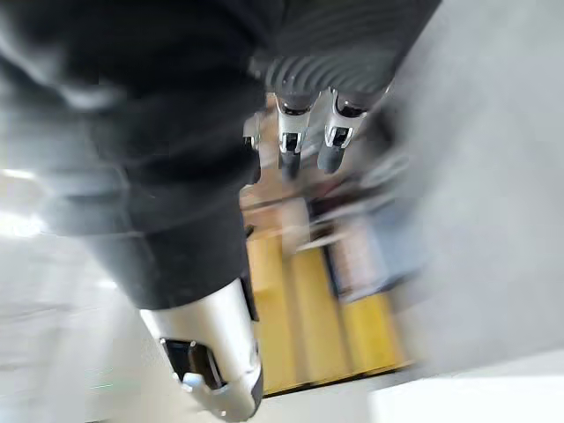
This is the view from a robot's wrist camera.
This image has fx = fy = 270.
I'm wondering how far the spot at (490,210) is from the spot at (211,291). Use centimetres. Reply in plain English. Straight-line distance, the spot at (211,291) to the spot at (490,210): 108.7 cm.
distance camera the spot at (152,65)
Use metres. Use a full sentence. From the viewpoint of this photo, the spot at (152,65) is 0.040 m away.
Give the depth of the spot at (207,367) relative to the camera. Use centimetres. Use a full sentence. In this image, the depth of the spot at (207,367) is roughly 12.1 cm.
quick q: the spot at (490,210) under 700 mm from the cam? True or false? false
